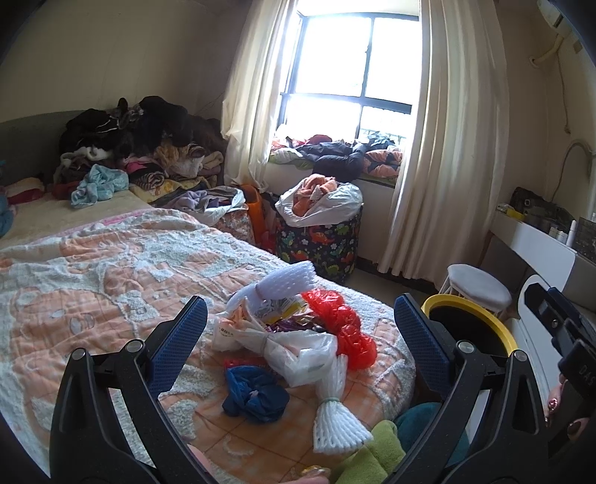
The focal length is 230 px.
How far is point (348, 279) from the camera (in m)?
1.481
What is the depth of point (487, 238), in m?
1.083
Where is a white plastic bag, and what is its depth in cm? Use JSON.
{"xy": [303, 357], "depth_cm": 19.7}
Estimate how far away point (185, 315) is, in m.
0.088
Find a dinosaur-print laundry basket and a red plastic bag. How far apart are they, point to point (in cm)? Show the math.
Dinosaur-print laundry basket: at (330, 246), depth ~ 125.3 cm
Red plastic bag: at (357, 345), depth ~ 26.5 cm
Difference in the image plane ~ 13.6 cm
Depth difference = 125.3 - 26.5 = 98.8 cm
Total distance = sqrt(difference in the image plane**2 + depth difference**2) = sqrt(13.6**2 + 98.8**2) = 99.7 cm
